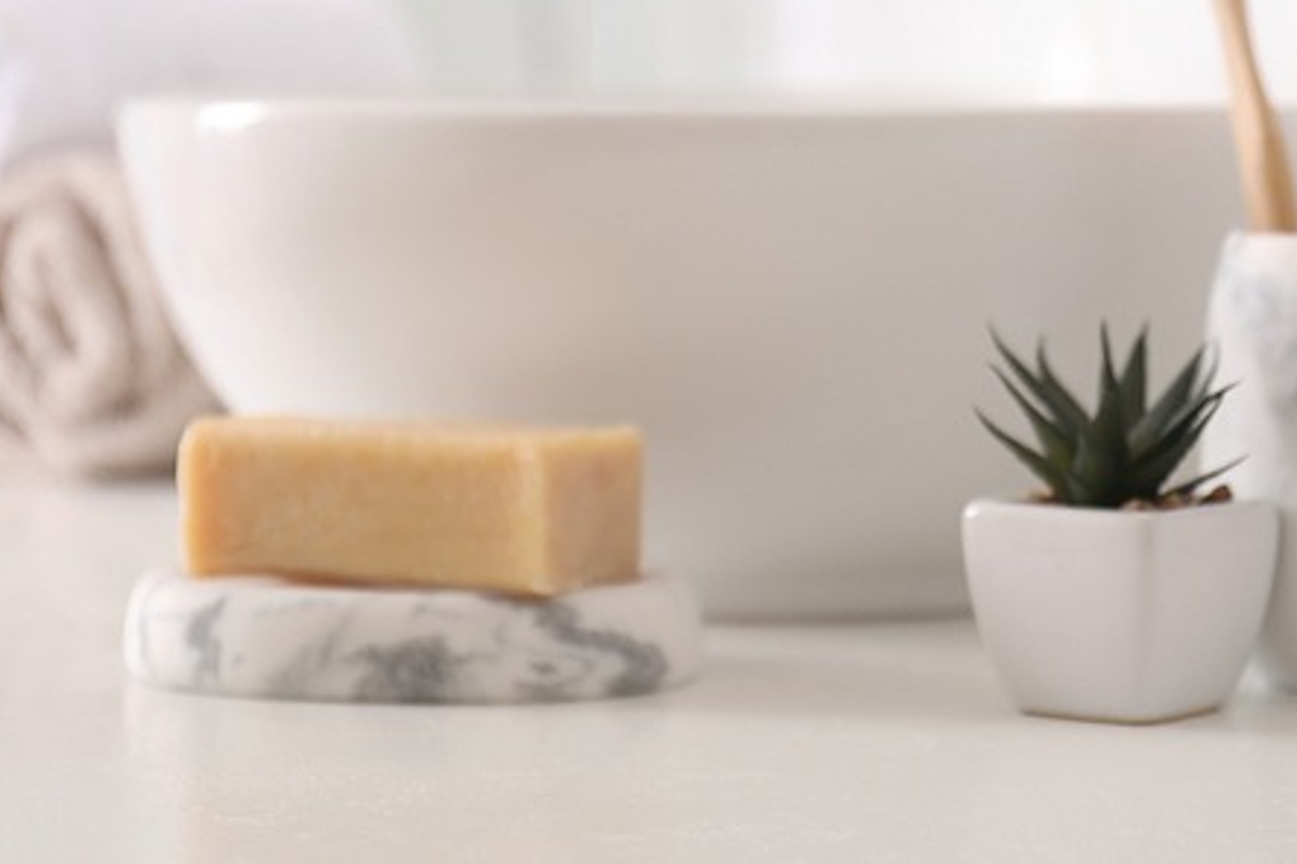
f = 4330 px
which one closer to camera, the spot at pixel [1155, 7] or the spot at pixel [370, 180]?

The spot at pixel [370, 180].

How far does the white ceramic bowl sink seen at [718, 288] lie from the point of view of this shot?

About 1.089 meters.

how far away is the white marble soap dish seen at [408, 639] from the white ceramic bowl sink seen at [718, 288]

About 0.125 meters.

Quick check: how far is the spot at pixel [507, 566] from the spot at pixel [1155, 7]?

About 0.596 meters.

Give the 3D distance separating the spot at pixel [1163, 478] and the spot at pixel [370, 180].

About 0.234 meters.

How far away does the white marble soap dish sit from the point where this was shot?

About 1.028 meters.

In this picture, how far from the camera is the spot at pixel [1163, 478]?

About 0.991 meters.

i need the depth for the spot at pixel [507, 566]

About 1.025 meters.

